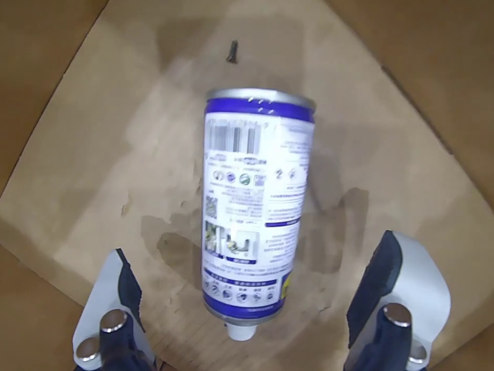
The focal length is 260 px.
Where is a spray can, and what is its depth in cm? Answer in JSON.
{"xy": [255, 192], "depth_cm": 9.4}
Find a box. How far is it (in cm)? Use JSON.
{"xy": [38, 104], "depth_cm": 12.4}
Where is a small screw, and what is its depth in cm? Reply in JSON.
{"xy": [234, 51], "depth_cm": 12.0}
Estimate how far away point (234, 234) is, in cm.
10.0
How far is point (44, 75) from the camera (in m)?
0.114
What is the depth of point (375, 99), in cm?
12.5
